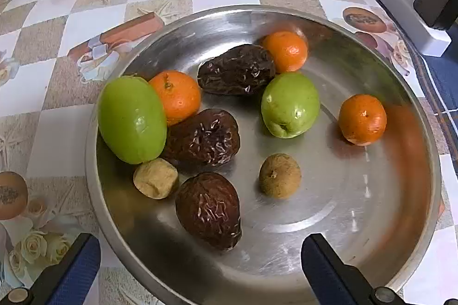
Side to side, the width of the small brownish round fruit at pixel x=281, y=171 is about 25 mm.
The distance from the small brownish round fruit at pixel x=281, y=171 to the round metal tray at pixel x=373, y=198 is 79 mm.
The camera depth at the round metal tray at pixel x=373, y=198 is 170 mm.
